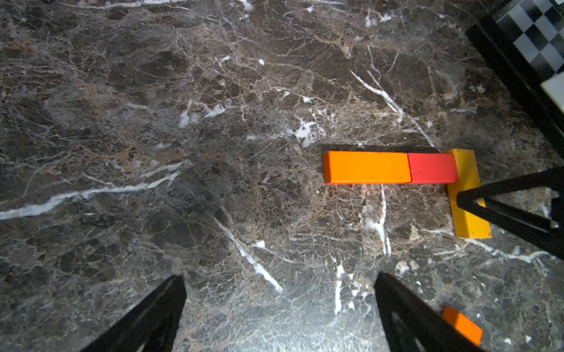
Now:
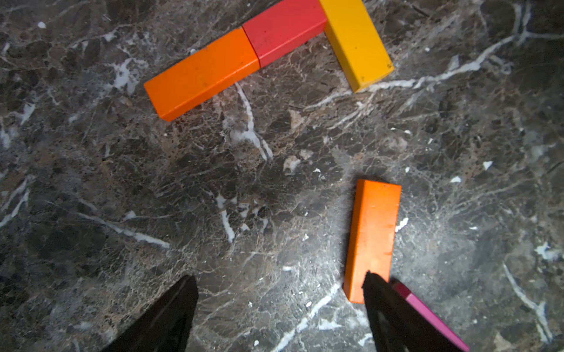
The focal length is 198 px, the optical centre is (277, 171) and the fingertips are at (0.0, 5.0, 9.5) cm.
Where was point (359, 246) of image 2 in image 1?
out of view
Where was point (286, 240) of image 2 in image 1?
[380, 335]
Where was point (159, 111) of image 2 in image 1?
[333, 177]
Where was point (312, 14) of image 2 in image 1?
[451, 174]
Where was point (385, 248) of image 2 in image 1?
out of view
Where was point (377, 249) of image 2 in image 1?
out of view
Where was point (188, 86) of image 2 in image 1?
[359, 172]
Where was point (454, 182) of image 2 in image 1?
[506, 342]
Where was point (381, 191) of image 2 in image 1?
[468, 328]
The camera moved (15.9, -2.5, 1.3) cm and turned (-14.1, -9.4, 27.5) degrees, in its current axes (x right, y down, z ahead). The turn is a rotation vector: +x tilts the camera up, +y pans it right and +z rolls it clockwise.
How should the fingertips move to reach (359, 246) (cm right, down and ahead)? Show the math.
Same point in image 1: out of view, so can't triangulate
Depth ≈ 15.3 cm
Right of the camera ≈ 6.4 cm
Down from the camera ≈ 5.5 cm
Offset = (right, down, depth) - fingertips = (6.4, 5.5, 15.3) - (0.0, 5.0, 9.5) = (6.4, 0.5, 5.8) cm
If I closed now, would that point be between the fingertips? no
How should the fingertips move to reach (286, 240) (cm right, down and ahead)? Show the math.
Same point in image 1: (380, 335)
Lens distortion: small
Corrected for the turn = (380, 335) rotated by (14.1, 9.4, -27.5) degrees = (463, 213)
Shift in x = 463 - 286 = 177 px
Pixels from centre = 463 - 277 = 186 px
Depth = (focal length · move right - pixels from centre · move ahead) / shift = (198 · 15.9 - 186 · 1.3) / 177 = (3148.2 - 241.8) / 177 = 2906.4 / 177 = 16.4 cm
Right of the camera ≈ 0.8 cm
Down from the camera ≈ 5.4 cm
Offset = (right, down, depth) - fingertips = (0.8, 5.4, 16.4) - (0.0, 5.0, 9.5) = (0.8, 0.4, 6.9) cm
If I closed now, would that point be between the fingertips? no
